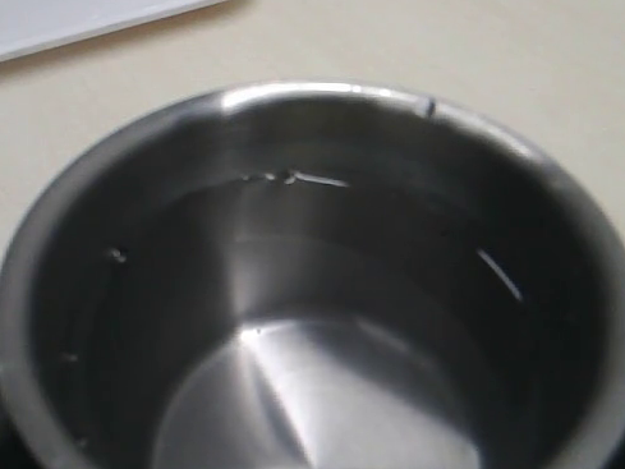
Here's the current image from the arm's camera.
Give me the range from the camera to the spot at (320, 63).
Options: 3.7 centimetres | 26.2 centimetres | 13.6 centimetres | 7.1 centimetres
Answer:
26.2 centimetres
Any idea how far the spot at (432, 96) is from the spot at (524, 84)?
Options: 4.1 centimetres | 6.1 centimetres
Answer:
4.1 centimetres
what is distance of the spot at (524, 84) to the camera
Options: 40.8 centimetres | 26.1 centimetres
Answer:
26.1 centimetres
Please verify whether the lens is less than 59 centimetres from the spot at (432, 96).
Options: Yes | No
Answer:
Yes
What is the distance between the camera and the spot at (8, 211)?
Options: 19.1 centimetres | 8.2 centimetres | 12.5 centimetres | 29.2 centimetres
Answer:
19.1 centimetres
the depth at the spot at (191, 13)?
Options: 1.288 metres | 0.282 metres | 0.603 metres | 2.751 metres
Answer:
0.282 metres
